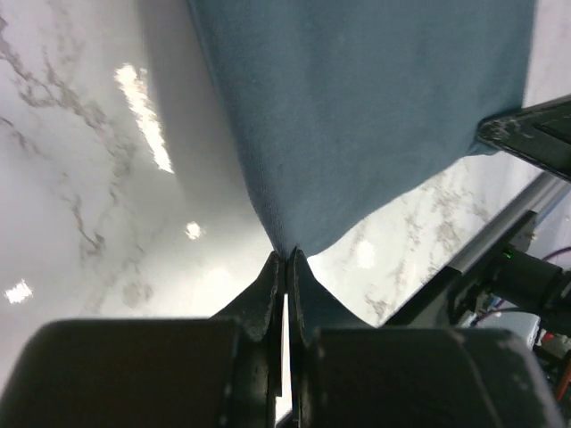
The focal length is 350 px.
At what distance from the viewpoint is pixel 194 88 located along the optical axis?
0.137m

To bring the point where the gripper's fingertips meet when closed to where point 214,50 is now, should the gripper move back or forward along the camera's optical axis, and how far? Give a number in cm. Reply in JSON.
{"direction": "back", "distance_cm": 2.0}

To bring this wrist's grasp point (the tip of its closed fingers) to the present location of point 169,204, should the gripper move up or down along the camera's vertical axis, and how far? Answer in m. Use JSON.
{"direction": "up", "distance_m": 0.023}

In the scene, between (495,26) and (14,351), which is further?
(495,26)

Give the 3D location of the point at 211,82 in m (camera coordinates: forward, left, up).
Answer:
(0.140, 0.032, 0.054)

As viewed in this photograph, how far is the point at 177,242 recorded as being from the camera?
15.6 cm

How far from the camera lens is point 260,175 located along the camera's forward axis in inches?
5.86

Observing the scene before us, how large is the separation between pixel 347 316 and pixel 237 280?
0.113 m

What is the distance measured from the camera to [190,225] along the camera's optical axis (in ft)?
0.515

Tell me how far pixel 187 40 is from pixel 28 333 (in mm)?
125

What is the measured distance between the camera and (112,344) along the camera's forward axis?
33 mm

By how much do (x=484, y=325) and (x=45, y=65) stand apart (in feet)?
1.850

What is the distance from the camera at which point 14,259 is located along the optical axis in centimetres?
11.9

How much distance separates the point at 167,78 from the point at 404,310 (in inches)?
11.69

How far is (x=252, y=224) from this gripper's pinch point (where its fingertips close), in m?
0.037

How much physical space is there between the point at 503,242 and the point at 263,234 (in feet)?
1.187

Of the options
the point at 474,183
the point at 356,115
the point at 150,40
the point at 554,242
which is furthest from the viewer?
the point at 554,242

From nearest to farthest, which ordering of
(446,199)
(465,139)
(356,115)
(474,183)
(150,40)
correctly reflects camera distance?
(150,40) < (356,115) < (465,139) < (446,199) < (474,183)

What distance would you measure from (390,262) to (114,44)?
0.775 ft

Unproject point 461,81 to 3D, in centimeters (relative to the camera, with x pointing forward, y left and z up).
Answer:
(22.6, -11.2, 8.7)

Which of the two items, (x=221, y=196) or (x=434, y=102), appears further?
(x=434, y=102)

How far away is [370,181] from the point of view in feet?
0.664

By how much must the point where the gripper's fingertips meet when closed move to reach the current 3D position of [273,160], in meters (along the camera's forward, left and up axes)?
(0.002, 0.006, 0.042)

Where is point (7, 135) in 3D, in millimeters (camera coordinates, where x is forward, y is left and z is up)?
(107, 87, 25)

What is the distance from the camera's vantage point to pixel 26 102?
107 mm

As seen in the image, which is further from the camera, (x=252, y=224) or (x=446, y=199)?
(x=446, y=199)

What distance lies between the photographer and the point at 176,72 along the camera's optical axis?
0.131 metres
